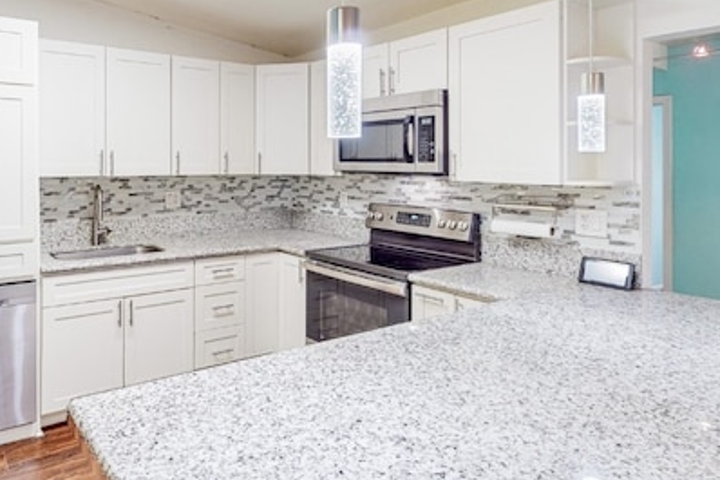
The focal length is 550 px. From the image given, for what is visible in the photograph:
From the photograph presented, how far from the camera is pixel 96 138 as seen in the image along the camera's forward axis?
297 cm

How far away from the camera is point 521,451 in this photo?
96 centimetres

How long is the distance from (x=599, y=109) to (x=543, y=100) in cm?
58

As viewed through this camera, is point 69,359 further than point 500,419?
Yes

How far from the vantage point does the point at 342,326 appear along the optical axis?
117 inches

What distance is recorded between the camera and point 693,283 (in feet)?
15.5

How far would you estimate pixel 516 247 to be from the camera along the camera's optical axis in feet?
9.37

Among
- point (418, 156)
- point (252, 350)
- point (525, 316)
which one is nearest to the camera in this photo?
point (525, 316)

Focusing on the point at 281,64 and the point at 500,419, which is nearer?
the point at 500,419

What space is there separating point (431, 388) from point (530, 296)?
3.53ft

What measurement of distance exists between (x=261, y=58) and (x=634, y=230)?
280cm

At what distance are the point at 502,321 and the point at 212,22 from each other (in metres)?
2.77

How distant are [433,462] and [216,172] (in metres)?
2.92

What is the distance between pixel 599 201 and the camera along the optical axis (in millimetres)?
2555

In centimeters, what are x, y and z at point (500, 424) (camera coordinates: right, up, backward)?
(25, -34, -105)

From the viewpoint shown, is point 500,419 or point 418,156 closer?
point 500,419

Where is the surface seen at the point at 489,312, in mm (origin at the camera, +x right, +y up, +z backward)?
(411, -234, -1866)

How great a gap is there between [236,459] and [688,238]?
471 cm

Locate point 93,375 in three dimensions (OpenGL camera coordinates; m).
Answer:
(-1.42, -0.72, -2.78)

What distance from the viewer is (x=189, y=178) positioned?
12.2 ft

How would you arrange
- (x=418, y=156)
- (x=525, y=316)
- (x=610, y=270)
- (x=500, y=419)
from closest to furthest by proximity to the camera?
1. (x=500, y=419)
2. (x=525, y=316)
3. (x=610, y=270)
4. (x=418, y=156)

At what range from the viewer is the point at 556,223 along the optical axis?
2710 millimetres

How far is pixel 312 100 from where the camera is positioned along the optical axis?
354 cm
